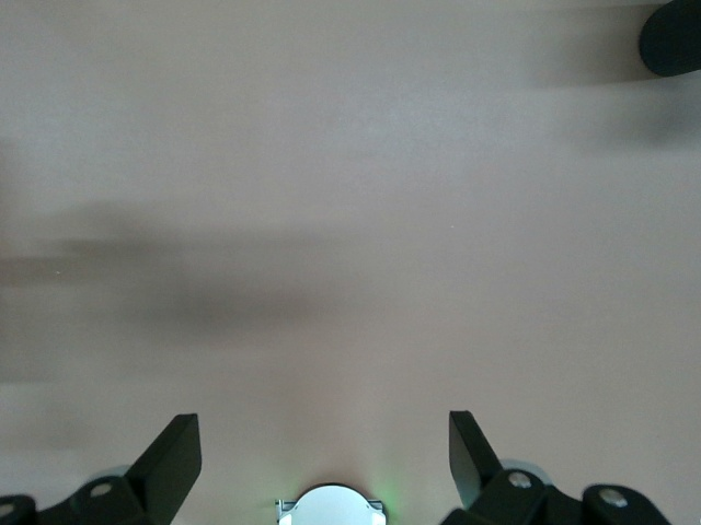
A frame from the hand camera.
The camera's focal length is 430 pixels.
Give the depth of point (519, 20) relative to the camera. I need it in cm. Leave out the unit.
58.2
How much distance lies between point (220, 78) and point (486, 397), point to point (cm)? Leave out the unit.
65.3
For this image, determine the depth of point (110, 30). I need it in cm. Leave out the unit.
58.4
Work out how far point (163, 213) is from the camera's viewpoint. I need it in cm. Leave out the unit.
64.3
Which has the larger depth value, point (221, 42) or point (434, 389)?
point (434, 389)
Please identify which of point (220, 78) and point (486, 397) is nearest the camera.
point (220, 78)
